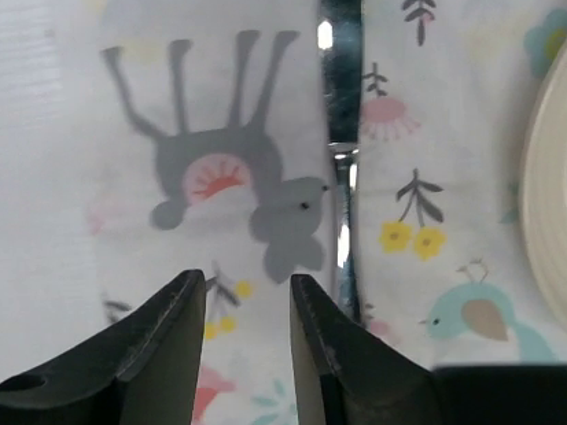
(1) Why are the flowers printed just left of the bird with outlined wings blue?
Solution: They aren't blue; they're yellow.
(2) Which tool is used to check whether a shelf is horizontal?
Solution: A spirit level
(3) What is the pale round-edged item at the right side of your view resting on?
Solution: The patterned cloth
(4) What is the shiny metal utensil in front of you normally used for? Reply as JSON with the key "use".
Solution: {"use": "cutting food"}
(5) How far away does the knife at <341, 50> sit from the point where this was shot (cm)? Leave out the unit.
Solution: 19.9
(6) Determine the distance from the knife at <341, 50> to the spot at pixel <253, 47>. Answer in cm. Leave out the unit.
Solution: 3.2
